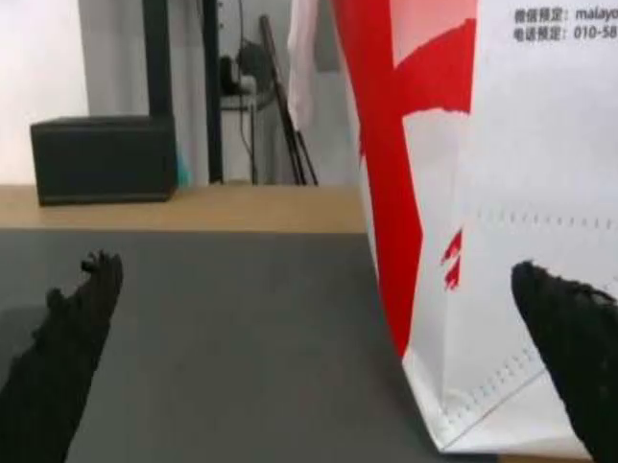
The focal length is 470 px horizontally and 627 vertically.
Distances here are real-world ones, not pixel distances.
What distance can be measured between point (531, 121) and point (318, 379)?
19.6 centimetres

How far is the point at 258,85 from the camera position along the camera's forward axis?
7.726 feet

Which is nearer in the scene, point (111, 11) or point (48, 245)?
point (48, 245)

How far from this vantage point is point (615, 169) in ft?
0.689

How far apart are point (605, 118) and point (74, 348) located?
0.215m

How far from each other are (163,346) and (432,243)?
23.4 cm

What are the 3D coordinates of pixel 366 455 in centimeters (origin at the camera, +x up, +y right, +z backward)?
(-10.1, 3.4, -27.7)

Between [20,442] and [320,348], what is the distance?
1.020 feet

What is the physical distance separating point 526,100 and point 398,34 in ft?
0.201

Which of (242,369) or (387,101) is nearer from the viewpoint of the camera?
(387,101)

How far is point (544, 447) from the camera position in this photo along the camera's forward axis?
9.20 inches

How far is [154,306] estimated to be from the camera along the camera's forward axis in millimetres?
427

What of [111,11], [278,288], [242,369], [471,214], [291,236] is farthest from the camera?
[111,11]

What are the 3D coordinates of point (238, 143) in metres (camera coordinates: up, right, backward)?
(0.267, -0.290, -1.915)

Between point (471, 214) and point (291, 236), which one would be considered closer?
point (471, 214)

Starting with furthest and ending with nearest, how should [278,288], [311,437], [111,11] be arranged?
[111,11], [278,288], [311,437]

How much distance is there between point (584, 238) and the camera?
0.707 feet

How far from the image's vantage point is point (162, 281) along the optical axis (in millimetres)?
474

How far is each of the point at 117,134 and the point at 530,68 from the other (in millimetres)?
626

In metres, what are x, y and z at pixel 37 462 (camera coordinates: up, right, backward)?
(-0.032, -0.051, -0.082)

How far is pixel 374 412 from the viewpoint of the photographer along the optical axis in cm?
31.1

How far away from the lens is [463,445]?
24.2 cm

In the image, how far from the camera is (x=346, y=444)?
28.4 cm
